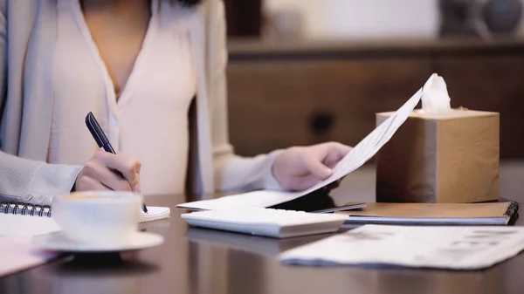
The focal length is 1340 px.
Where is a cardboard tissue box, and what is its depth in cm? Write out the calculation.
Pixel: (440, 153)
Opposite edges: (376, 177), (498, 132)
Apparent size = √((498 - 376)² + (177 - 132)²) = 130 px
Actual size ≈ 15.7 cm
Distance from the camera = focal length × actual size / apparent size = 1340 × 15.7 / 130 = 161.8 cm
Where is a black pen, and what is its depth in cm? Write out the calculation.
Pixel: (102, 140)
Opposite edges: (87, 113), (147, 212)
Apparent size = √((147 - 87)² + (212 - 113)²) = 116 px
Actual size ≈ 13.3 cm
Distance from the camera = focal length × actual size / apparent size = 1340 × 13.3 / 116 = 153.6 cm
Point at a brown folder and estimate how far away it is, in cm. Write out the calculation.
Pixel: (436, 214)
Opposite edges: (336, 212), (516, 214)
Apparent size = √((516 - 336)² + (214 - 212)²) = 180 px
Actual size ≈ 20.0 cm
Distance from the camera = focal length × actual size / apparent size = 1340 × 20.0 / 180 = 148.9 cm
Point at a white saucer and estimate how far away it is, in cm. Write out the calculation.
Pixel: (84, 247)
Opposite edges: (33, 243), (162, 242)
Apparent size = √((162 - 33)² + (243 - 242)²) = 129 px
Actual size ≈ 12.3 cm
Distance from the camera = focal length × actual size / apparent size = 1340 × 12.3 / 129 = 127.8 cm
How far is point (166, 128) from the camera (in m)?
2.028
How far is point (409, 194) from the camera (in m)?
1.630
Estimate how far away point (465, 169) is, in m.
1.620
